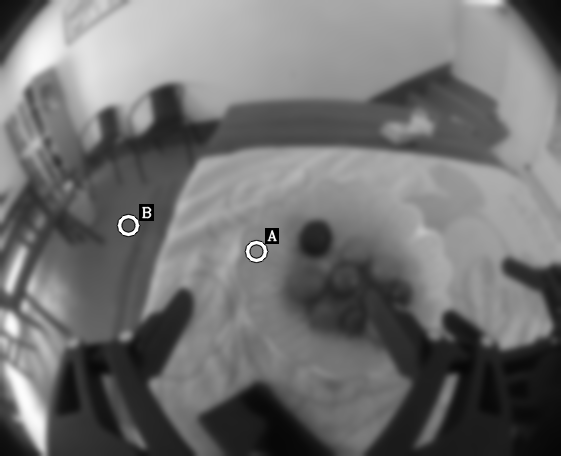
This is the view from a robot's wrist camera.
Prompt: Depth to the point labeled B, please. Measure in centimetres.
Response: 136.1cm, roughly.

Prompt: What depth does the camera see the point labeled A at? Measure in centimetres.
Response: It's 21.5cm away.

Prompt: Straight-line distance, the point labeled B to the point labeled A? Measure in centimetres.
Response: My estimate is 160.5cm.

